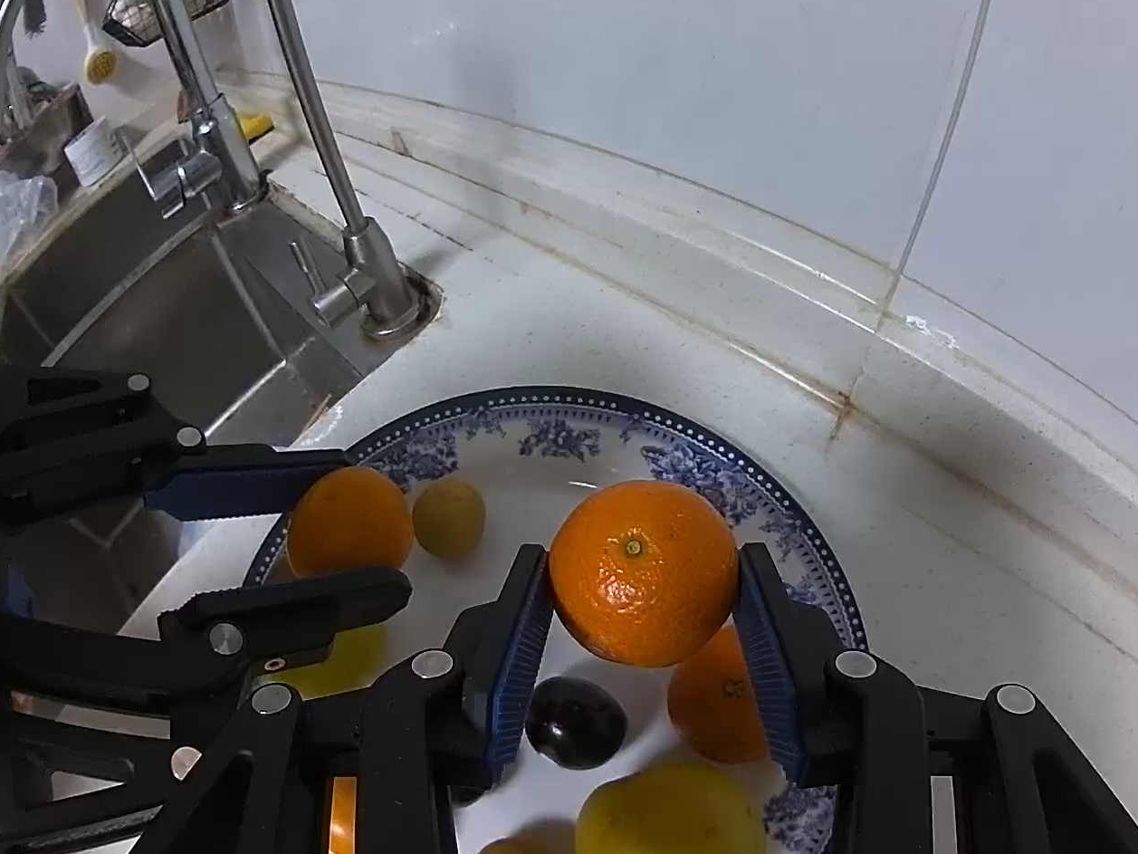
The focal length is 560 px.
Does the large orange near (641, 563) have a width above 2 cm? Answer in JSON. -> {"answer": true}
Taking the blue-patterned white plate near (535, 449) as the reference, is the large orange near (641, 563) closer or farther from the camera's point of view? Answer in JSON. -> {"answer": "closer"}
